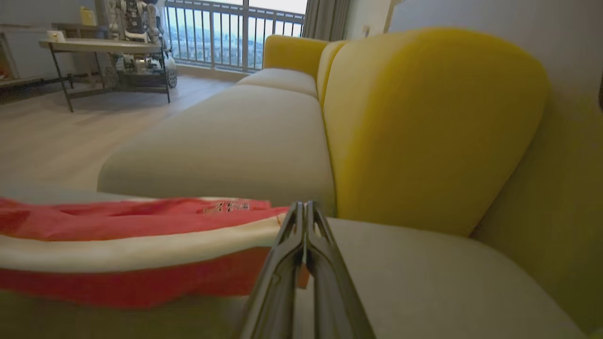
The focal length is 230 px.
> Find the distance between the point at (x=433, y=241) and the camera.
352 millimetres.
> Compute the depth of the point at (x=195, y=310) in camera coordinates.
205 millimetres.
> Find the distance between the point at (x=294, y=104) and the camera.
1077 millimetres.
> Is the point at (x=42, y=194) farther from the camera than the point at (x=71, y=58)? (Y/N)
N.
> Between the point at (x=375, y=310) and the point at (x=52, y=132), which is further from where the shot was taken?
The point at (x=52, y=132).
